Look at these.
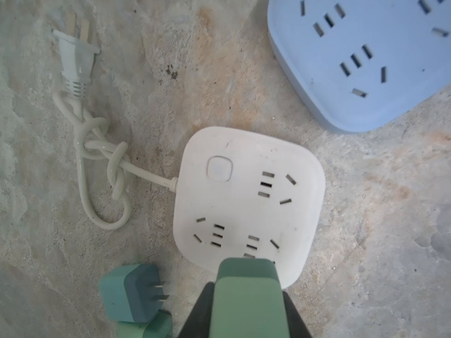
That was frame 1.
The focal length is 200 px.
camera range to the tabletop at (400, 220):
5.2 inches
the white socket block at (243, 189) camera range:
5.2 inches
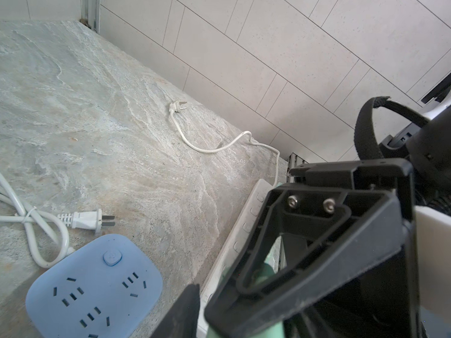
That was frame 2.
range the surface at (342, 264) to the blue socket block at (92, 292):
9.3 inches
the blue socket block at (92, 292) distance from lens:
8.2 inches
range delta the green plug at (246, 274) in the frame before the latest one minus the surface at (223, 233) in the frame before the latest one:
-2.1 inches
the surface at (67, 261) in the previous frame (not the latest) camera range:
9.2 inches
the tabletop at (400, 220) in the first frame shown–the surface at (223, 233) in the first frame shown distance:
4.9 inches
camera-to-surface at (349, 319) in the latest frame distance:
4.0 inches
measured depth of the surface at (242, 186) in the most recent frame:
18.0 inches
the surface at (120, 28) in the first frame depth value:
7.1 inches
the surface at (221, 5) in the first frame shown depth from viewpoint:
6.0 inches
